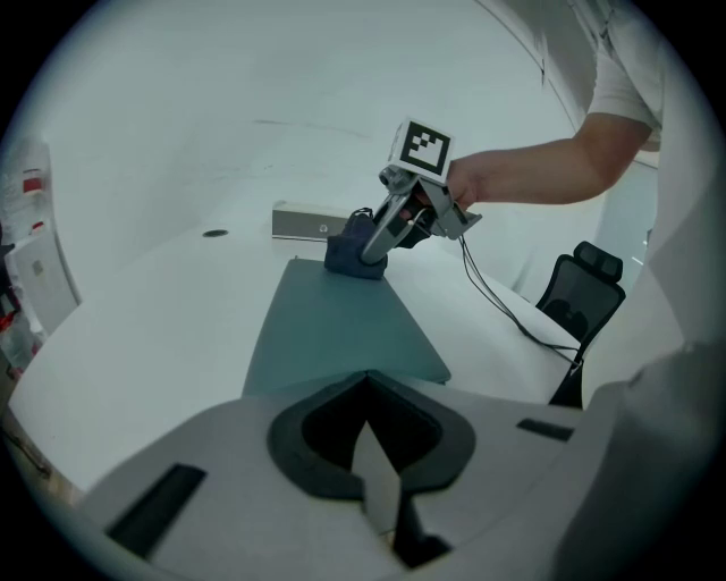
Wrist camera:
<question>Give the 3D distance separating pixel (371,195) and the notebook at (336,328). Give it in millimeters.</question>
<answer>About 513 mm</answer>
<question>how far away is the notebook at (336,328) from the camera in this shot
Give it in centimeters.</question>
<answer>About 15.0 cm</answer>
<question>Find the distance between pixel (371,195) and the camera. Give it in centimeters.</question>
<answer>About 52.7 cm</answer>
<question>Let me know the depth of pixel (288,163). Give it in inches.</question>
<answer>About 16.2 in</answer>
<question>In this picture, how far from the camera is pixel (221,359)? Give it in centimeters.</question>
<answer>About 10.9 cm</answer>
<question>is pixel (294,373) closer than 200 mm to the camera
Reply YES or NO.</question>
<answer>YES</answer>
